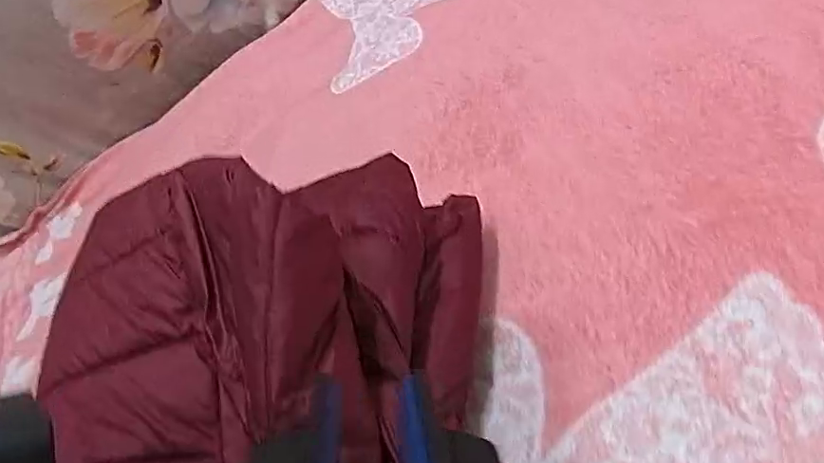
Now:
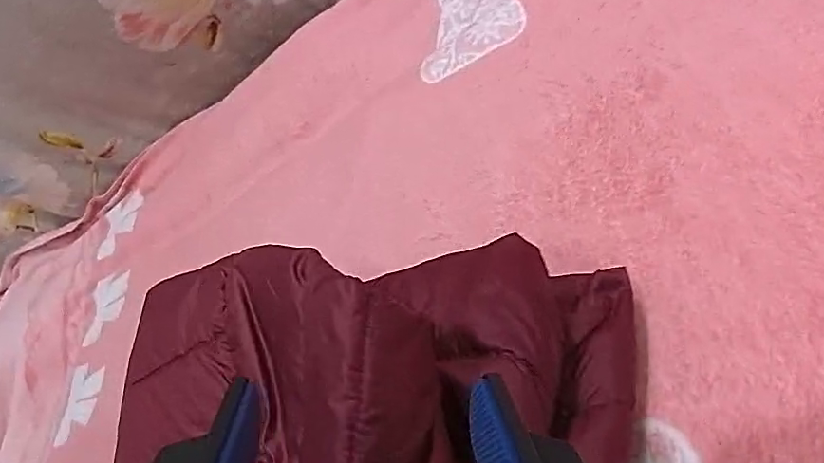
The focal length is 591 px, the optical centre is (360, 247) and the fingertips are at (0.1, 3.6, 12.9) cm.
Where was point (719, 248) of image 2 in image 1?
[555, 184]
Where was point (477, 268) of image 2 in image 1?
[361, 176]
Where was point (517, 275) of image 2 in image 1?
[391, 180]
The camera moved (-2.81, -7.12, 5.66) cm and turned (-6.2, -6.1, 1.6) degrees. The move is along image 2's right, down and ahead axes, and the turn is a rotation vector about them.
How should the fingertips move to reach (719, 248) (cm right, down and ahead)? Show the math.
In image 1: (555, 184)
Lens distortion: large, but it mostly cancels out here
With the camera's turn undone = (555, 184) rotated by (6.2, 6.1, -1.6) degrees = (629, 107)
Parallax in y = 107 - 248 = -141 px
Pixels from centre = 107 - 247 = -140 px
Depth = (focal length * move down - pixels from centre * move ahead) / parallax = (591 * (-7.12) - (-140) * 5.66) / (-141) = (-4207.92 - (-792.4)) / (-141) = -3415.52 / (-141) = 24.2 cm
Right of the camera ~ 16.9 cm
Down from the camera ~ 0.0 cm
From the fingertips = (right, down, depth) - fingertips = (16.9, 0.0, 24.2) - (0.1, 3.6, 12.9) = (16.8, -3.6, 11.3) cm
Between the fingers? no
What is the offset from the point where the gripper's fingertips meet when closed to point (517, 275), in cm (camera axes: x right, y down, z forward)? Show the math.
In image 1: (391, 180)
Lens distortion: small
With the camera's turn undone = (391, 180) rotated by (6.2, 6.1, -1.6) degrees = (453, 111)
Parallax in y = 111 - 275 = -164 px
Pixels from centre = 111 - 247 = -136 px
Depth = (focal length * move down - pixels from centre * move ahead) / parallax = (591 * (-7.12) - (-136) * 5.66) / (-164) = (-4207.92 - (-769.76)) / (-164) = -3438.16 / (-164) = 21.0 cm
Right of the camera = (x - centre x) * depth / focal length = (517 - 360) * 21.0 / 591 = 5.6 cm
Down from the camera = (y - centre y) * depth / focal length = (275 - 247) * 21.0 / 591 = 1.0 cm
From the fingertips = (right, down, depth) - fingertips = (5.6, 1.0, 21.0) - (0.1, 3.6, 12.9) = (5.5, -2.6, 8.1) cm
Between the fingers? no
